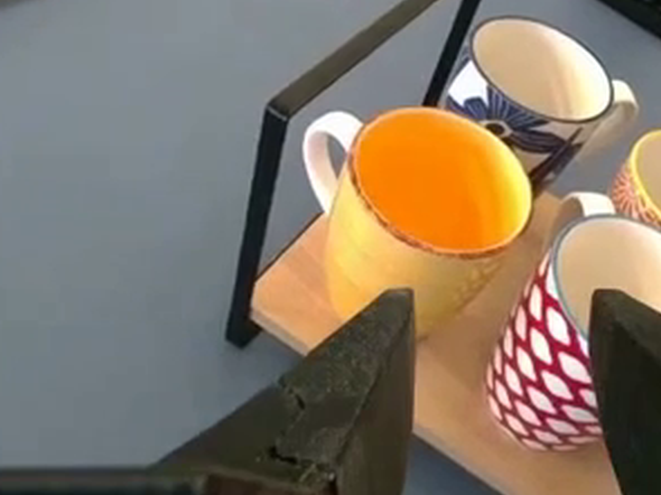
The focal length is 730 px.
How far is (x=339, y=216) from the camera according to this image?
0.323 metres

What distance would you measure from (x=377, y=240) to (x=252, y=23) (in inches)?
13.01

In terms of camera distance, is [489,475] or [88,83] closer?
[489,475]

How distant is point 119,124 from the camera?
1.595 feet

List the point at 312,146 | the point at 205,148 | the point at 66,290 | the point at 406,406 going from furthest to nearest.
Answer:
the point at 205,148, the point at 66,290, the point at 312,146, the point at 406,406

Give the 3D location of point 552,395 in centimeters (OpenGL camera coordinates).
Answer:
(9.9, -6.6, -31.8)

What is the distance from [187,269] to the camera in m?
0.438

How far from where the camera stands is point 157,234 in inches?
17.59

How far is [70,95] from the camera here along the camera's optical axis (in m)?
0.489

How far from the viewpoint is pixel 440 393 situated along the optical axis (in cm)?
37.5

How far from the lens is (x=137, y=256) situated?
0.436 metres

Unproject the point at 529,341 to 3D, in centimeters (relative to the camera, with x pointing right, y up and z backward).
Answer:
(8.9, -4.2, -31.8)

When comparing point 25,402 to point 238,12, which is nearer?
point 25,402

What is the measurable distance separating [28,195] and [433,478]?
27.8cm

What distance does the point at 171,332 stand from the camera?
41.4 centimetres

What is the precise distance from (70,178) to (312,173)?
0.174 metres

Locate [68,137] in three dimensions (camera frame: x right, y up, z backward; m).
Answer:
(-0.160, 0.069, -0.472)

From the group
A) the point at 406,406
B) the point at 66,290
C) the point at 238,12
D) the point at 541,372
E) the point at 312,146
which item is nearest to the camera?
the point at 406,406

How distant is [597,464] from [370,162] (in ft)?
0.648

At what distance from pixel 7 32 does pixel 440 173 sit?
33.0 centimetres

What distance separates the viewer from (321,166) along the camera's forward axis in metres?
0.360

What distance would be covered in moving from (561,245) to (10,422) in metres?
0.270

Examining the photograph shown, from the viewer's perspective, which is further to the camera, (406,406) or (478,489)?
(478,489)
